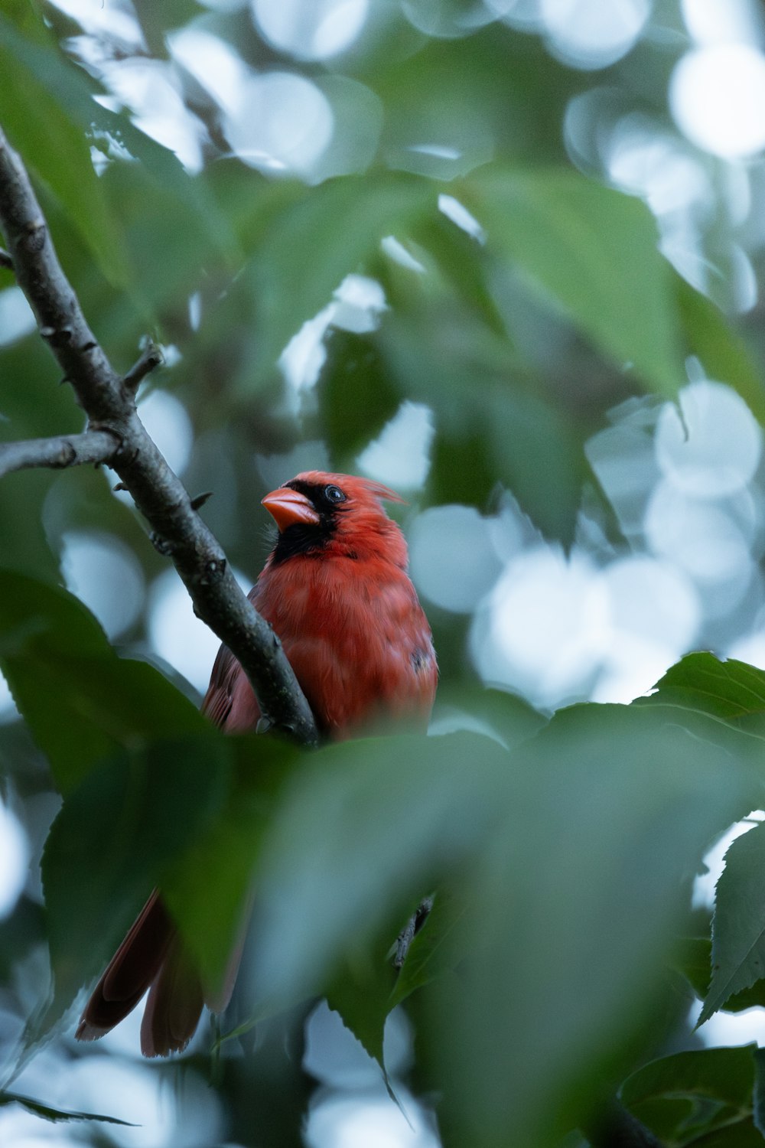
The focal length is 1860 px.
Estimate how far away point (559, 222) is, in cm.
64.4
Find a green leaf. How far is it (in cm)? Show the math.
Pixel: (123, 845)
Edges: (47, 1017), (208, 730)
Span in the image = sqrt((208 - 47)^2 + (1017 - 730)^2) = 329 px
Actual span ≈ 9.5 cm
Depth = focal length * actual span / span in the image = 1860 * 9.5 / 329 = 53.7 cm
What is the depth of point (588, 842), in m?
0.474
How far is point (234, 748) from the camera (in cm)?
55.5
